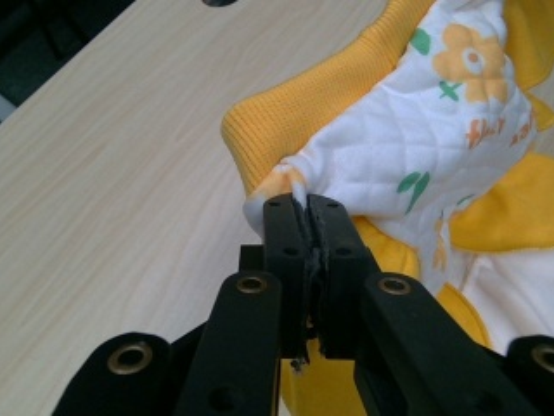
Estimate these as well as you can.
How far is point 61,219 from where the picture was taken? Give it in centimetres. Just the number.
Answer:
30
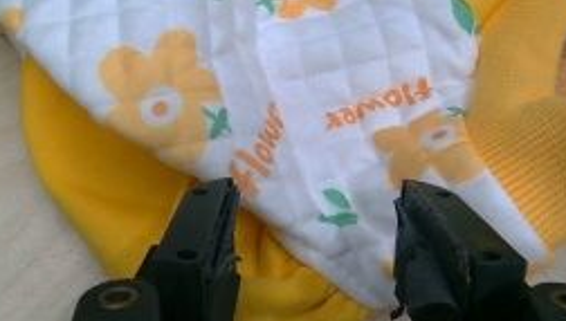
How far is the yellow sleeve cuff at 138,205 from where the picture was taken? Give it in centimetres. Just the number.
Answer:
12
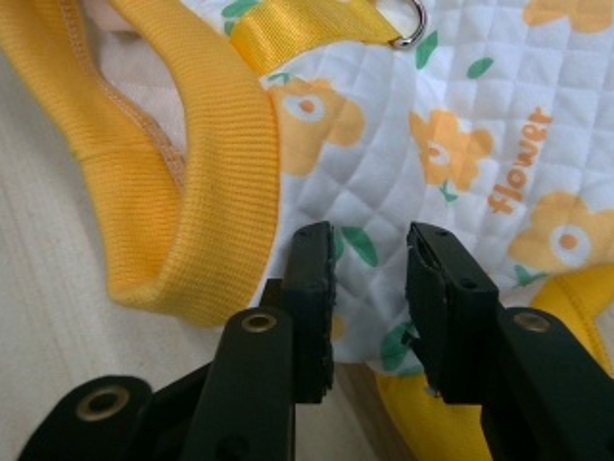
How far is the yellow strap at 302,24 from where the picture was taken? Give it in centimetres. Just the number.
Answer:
12
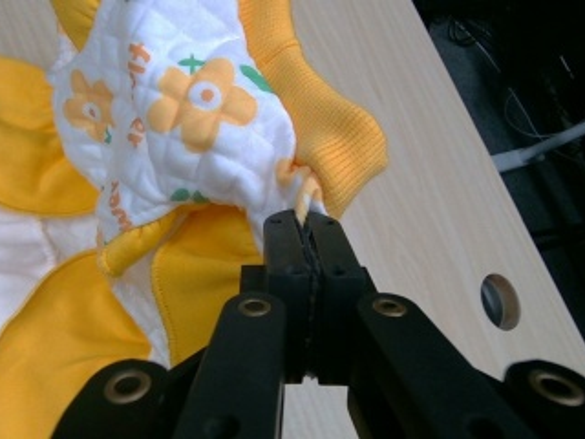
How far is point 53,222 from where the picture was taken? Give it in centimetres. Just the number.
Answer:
21
